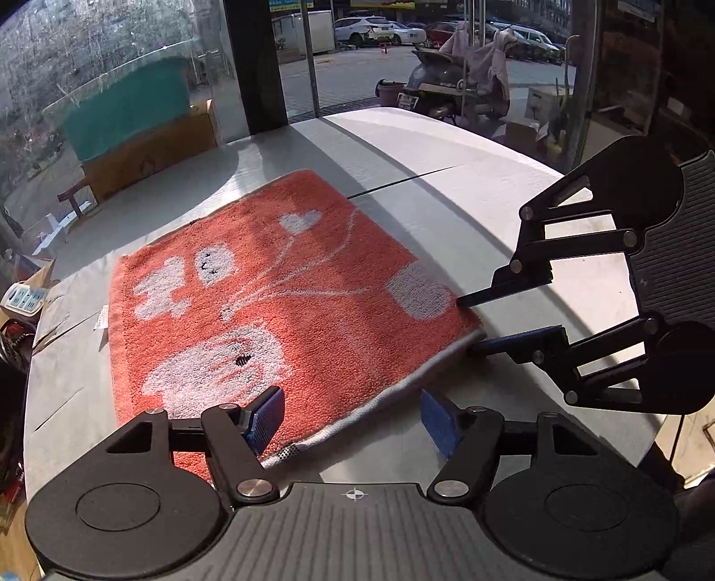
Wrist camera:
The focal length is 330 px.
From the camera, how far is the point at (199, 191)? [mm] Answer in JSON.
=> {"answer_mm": 386}
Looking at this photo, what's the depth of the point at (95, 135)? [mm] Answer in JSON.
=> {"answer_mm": 412}
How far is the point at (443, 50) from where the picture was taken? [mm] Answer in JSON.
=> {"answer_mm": 2347}
